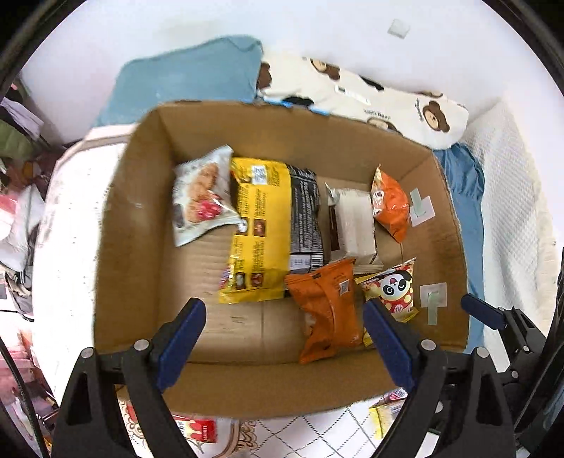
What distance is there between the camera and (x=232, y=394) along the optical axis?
134 millimetres

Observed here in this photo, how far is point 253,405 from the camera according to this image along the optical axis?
0.12 m

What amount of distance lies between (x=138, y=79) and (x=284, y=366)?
1129 mm

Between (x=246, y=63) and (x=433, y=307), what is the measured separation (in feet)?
3.08

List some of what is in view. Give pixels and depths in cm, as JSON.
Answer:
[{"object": "pale wrapped block", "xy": [352, 221], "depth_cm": 24.4}, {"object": "QR code", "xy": [344, 287], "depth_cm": 21.2}, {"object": "brown cardboard box", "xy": [140, 218], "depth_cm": 17.3}]

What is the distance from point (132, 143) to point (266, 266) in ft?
0.56

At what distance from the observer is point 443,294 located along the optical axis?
0.663 feet

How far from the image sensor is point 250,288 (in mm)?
207

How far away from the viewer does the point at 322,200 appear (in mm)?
274

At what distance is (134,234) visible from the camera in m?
0.16

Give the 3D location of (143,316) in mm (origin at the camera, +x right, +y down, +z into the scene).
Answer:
(-135, 75, 168)

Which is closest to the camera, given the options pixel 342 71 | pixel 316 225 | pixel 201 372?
pixel 201 372

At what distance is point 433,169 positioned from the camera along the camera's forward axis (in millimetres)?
223

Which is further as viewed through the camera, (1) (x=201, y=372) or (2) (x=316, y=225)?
(2) (x=316, y=225)

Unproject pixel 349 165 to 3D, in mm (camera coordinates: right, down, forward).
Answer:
(86, -95, 261)

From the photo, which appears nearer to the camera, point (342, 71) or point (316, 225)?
point (316, 225)

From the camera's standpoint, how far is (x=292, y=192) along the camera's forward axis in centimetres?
23.2

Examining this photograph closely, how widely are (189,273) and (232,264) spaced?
60mm
